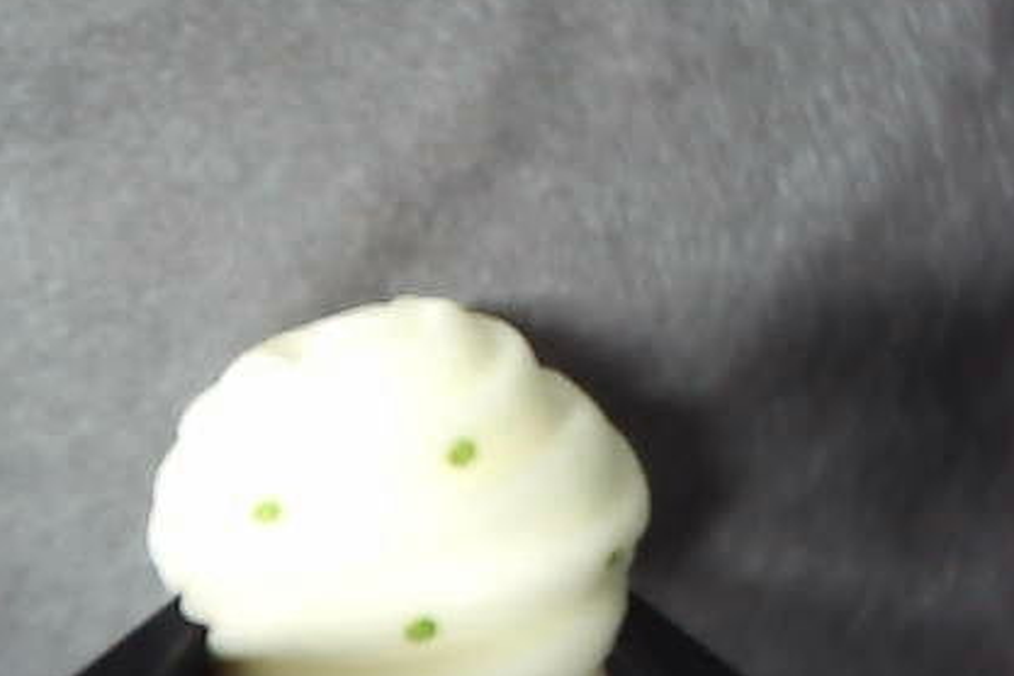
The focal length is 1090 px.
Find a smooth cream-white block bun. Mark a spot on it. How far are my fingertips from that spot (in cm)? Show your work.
Where the fingertips would meet: at (407, 617), depth ~ 12.3 cm
Smooth cream-white block bun: at (397, 514), depth ~ 9.6 cm
Ahead = object depth - fingertip depth = 9.6 - 12.3 = -2.7 cm
Right of the fingertips ~ -0.1 cm
Down from the fingertips ~ -1.5 cm
Straight-line distance = sqrt(ahead**2 + right**2 + down**2) = sqrt((-2.7)**2 + (-0.1)**2 + (-1.5)**2) = 3.1 cm
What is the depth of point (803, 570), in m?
0.131
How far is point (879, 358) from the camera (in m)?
0.130
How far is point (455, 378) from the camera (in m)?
0.101
